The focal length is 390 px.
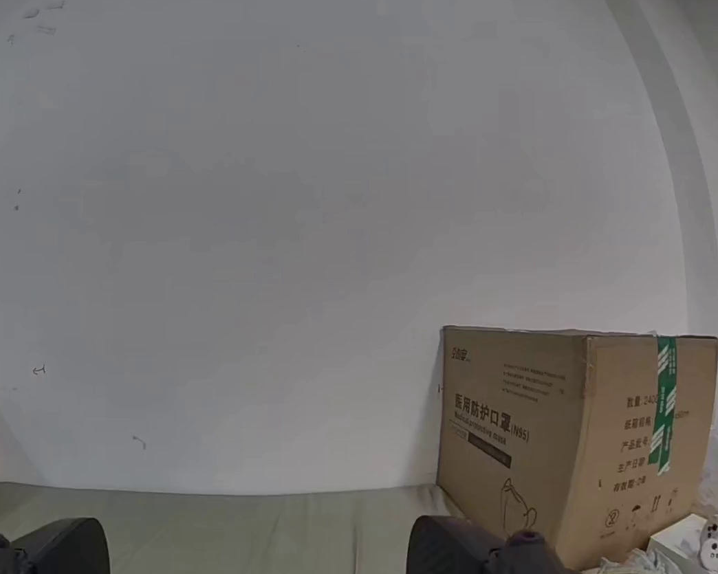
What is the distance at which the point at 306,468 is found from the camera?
3.452ft

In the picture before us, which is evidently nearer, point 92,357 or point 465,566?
point 465,566

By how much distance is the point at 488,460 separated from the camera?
871 millimetres

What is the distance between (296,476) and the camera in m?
1.042

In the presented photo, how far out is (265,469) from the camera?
102.3cm

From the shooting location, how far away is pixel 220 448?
0.998 m

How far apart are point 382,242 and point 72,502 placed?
119.4cm

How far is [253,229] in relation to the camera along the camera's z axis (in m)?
1.084

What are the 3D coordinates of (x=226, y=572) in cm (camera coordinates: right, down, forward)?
(-23.5, 56.3, 59.4)

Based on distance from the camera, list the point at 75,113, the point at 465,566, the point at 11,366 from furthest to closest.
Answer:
the point at 75,113 → the point at 11,366 → the point at 465,566

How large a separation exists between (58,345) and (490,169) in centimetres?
148.5

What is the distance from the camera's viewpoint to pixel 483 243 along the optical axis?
1.234 m

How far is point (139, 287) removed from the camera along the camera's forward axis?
98.9cm

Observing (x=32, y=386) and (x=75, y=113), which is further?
(x=75, y=113)

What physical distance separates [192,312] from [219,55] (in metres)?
0.861

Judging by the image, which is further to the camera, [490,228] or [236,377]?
[490,228]

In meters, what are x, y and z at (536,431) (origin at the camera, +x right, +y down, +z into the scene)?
(0.373, 0.267, 0.716)

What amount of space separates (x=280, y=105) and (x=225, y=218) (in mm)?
409

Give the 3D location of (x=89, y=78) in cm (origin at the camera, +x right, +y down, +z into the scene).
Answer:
(-83.9, -76.7, 100.4)

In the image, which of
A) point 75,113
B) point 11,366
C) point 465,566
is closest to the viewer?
point 465,566

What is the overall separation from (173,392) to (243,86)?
0.976 meters

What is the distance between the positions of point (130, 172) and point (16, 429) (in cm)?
91.7

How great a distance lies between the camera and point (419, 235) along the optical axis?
1195 mm
